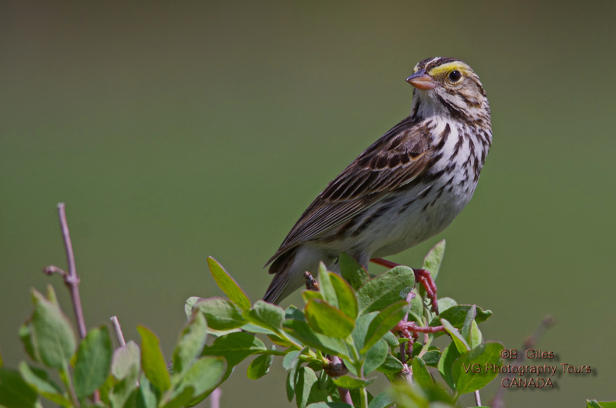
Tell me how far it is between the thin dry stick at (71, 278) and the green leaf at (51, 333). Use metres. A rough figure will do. 0.03 m
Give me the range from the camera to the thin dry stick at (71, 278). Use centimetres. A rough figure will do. 35 cm
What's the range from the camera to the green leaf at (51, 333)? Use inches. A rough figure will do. 13 in
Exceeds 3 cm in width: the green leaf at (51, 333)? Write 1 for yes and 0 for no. 0
